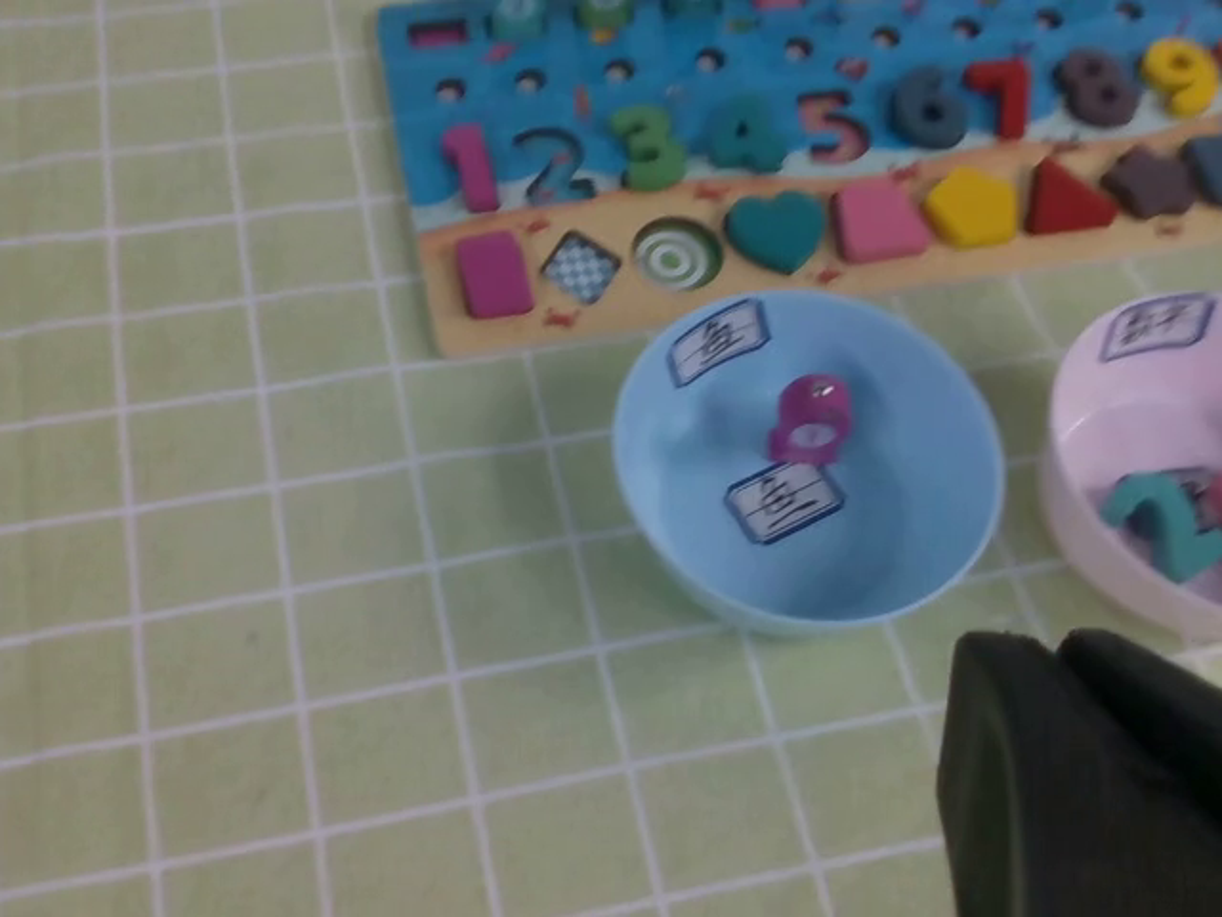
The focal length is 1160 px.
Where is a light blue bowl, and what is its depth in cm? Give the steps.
Pixel: (900, 554)
Edge pixels: (785, 292), (831, 625)
Apparent size = √((831 - 785)² + (625 - 292)²) = 336 px
True size ≈ 11.0 cm
Depth = focal length · true size / apparent size = 1160 · 11.0 / 336 = 38.0 cm
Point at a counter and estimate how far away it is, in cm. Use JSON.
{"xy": [231, 575], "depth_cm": 38.0}
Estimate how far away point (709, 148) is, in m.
0.463
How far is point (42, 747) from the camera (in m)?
0.354
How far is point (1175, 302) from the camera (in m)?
0.391
